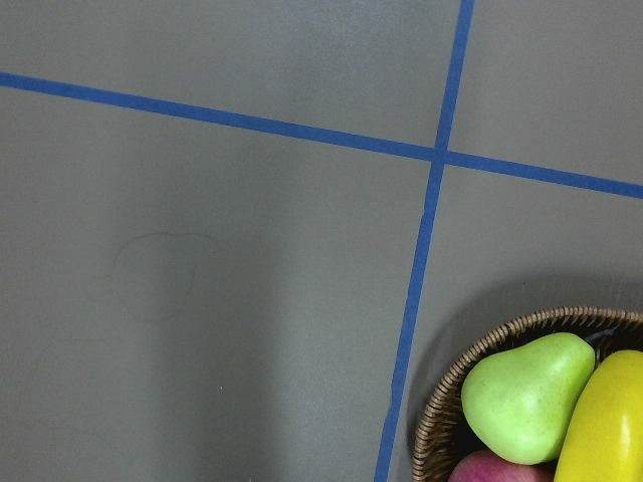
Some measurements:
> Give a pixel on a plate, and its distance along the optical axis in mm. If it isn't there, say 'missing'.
missing
> Give a pixel on a green pear, and its distance along the optical axis in mm. If it isn't there, say 'missing'.
(521, 397), 282 mm
